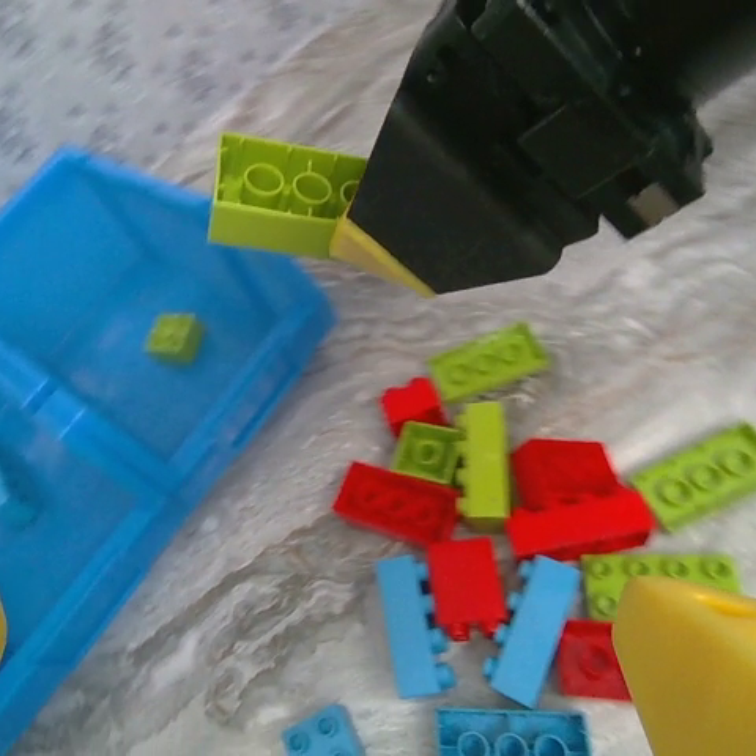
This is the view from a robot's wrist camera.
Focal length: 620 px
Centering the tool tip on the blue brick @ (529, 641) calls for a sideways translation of 10.0 centimeters right.
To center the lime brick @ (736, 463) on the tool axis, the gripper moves 21.2 centimeters right and 9.5 centimeters down.
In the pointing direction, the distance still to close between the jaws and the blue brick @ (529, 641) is 12.8 centimeters.
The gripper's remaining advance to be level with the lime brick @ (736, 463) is 18.6 centimeters.
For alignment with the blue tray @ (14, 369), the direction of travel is left.
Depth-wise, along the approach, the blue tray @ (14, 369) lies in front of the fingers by 25.2 centimeters.
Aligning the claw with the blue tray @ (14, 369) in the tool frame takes 16.7 centimeters left and 7.6 centimeters down.
